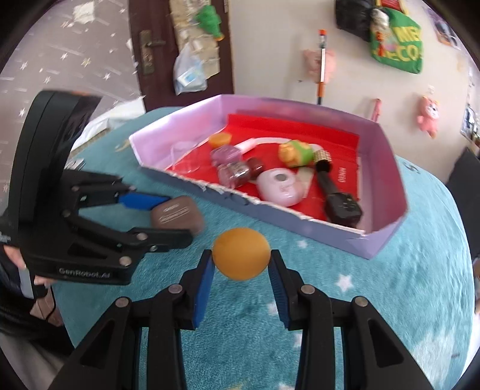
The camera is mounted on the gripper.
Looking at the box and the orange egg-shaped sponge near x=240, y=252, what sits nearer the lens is the orange egg-shaped sponge.
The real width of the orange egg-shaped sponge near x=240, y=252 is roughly 3.6 cm.
